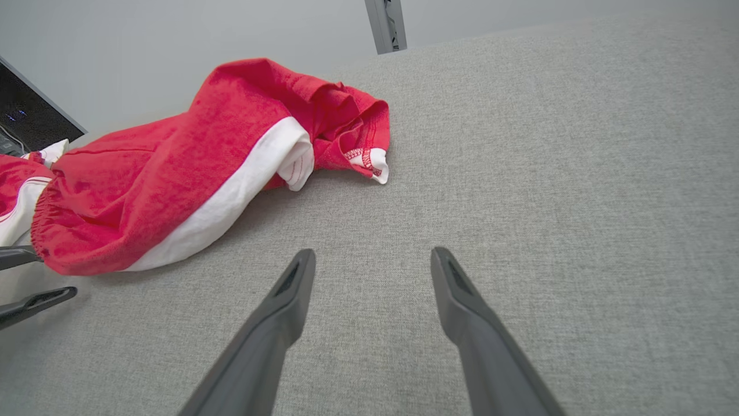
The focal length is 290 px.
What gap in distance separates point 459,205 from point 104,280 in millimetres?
283

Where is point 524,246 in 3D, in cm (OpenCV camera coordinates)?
(8.5, 2.1, 15.4)

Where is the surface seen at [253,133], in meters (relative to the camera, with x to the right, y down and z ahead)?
(-0.075, -0.047, 0.188)

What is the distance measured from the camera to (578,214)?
0.519 feet

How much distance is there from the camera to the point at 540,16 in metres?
0.553

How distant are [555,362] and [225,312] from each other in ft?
0.597

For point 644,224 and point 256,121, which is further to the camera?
point 256,121

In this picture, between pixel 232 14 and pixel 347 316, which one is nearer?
pixel 347 316

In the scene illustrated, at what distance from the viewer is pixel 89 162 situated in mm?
209

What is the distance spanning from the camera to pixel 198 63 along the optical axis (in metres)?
0.695

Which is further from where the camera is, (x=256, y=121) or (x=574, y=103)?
(x=574, y=103)

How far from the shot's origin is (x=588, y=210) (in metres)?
0.158

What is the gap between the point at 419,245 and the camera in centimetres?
16.9

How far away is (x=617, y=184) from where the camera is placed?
0.539 feet

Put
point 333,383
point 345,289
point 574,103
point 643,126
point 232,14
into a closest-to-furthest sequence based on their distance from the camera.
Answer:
point 333,383 → point 345,289 → point 643,126 → point 574,103 → point 232,14

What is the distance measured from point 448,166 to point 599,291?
0.113 metres

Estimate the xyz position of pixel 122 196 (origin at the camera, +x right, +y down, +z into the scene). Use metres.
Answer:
(-0.171, -0.008, 0.196)

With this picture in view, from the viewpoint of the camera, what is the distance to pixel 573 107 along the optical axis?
21.4cm

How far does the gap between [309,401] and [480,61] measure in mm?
318

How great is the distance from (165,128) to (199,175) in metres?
0.088

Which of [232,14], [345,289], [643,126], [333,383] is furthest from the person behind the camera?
[232,14]

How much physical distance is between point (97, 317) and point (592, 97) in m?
0.411

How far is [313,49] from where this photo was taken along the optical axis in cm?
64.6
